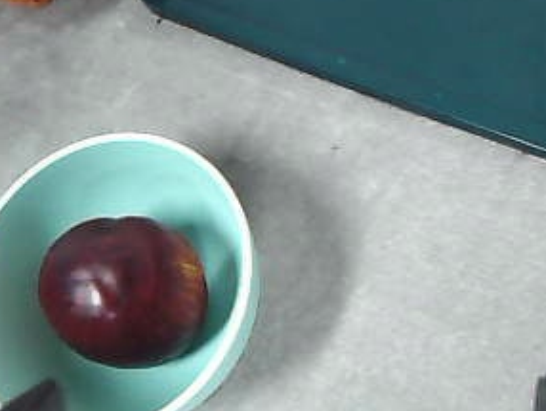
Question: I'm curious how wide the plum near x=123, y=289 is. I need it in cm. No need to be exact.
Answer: 6 cm

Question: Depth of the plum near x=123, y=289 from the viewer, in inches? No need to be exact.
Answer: 12 in

